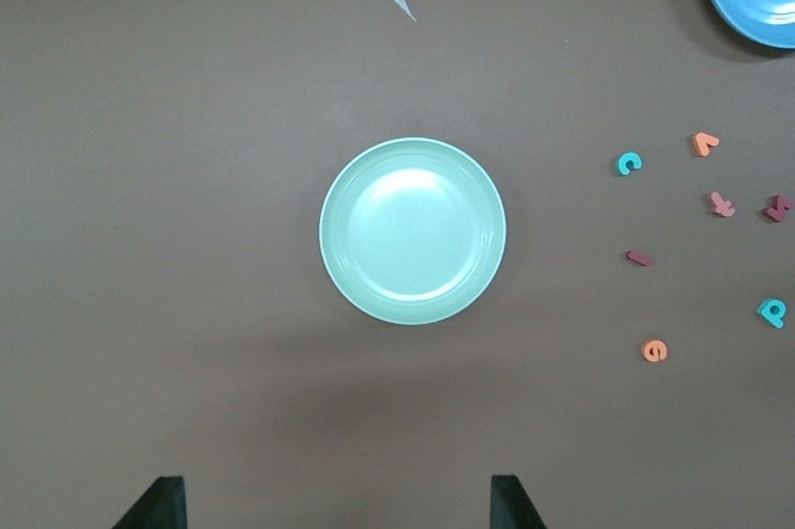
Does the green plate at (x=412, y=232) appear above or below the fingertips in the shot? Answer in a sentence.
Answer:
In the shot, the green plate at (x=412, y=232) is above the fingertips.
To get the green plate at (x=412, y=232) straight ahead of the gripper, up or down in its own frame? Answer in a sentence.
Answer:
For pointing at the green plate at (x=412, y=232), the required vertical shift in the gripper's frame is up.
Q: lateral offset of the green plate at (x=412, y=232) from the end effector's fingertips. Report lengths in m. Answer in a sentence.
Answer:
The sideways correction needed to align the end effector with the green plate at (x=412, y=232) is 0.054 m to the right.
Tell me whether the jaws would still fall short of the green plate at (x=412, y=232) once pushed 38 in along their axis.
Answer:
no
